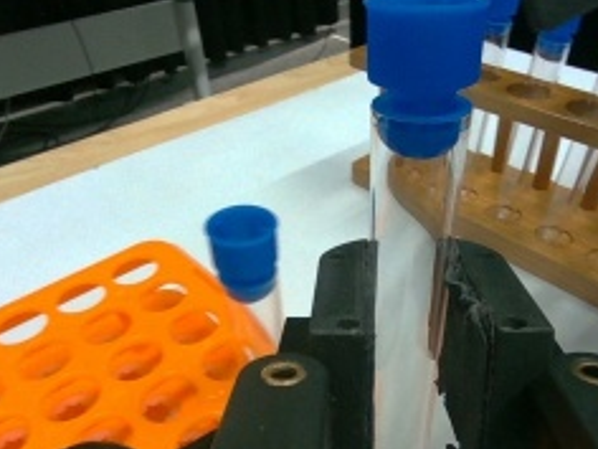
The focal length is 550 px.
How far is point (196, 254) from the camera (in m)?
0.307
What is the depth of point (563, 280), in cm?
27.5
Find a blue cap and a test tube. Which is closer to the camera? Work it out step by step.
Blue cap: at (241, 227), depth: about 12.6 cm
Test tube: at (424, 21), depth: about 5.6 cm
Comparison: 5.6 < 12.6
Closer to the camera: test tube
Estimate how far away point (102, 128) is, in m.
1.853
